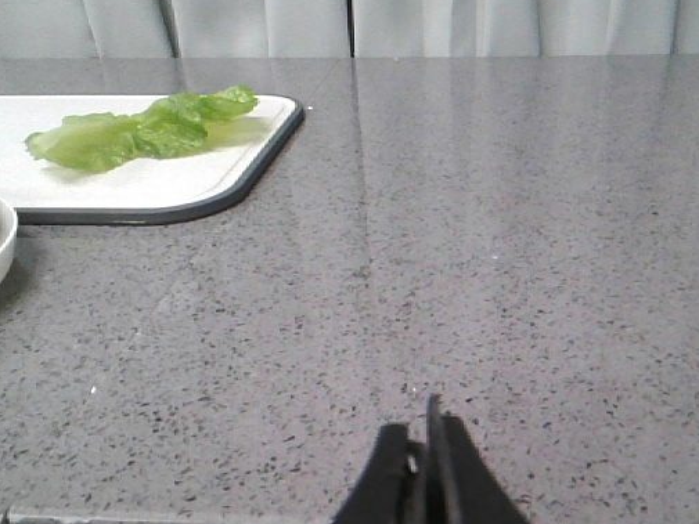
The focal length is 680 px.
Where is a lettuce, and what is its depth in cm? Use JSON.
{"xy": [146, 126], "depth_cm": 45.2}
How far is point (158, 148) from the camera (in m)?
0.446
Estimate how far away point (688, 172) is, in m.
0.423
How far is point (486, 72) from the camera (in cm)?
66.8
